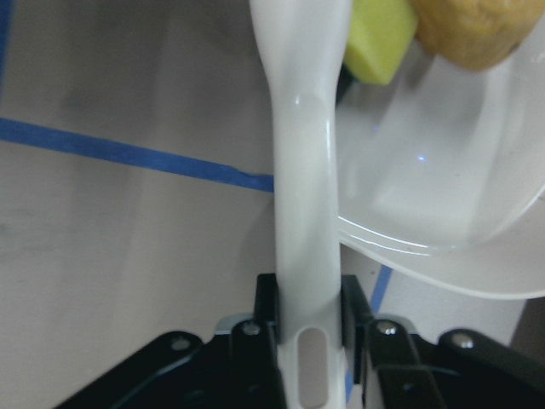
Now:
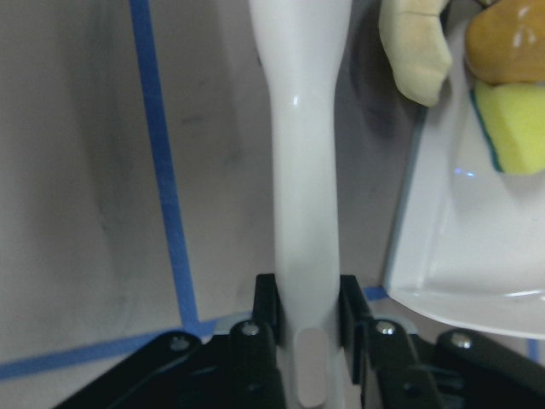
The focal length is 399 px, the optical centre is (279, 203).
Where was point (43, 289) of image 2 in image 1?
out of view
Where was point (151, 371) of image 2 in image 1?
on the gripper
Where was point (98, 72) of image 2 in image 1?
out of view
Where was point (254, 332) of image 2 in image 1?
on the gripper
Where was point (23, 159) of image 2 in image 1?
out of view
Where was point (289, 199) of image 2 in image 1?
moved
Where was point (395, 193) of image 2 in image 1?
hidden
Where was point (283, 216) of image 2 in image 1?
moved
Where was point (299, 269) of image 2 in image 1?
moved
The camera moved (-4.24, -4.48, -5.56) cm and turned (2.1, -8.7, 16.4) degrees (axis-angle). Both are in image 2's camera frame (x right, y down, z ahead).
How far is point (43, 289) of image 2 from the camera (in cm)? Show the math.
Match in image 1: out of view, so can't triangulate
Depth by eye ~ 22.3 cm
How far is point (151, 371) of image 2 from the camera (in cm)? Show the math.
Match in image 1: it moves with the camera, so can't triangulate
Depth by eye ~ 9.6 cm
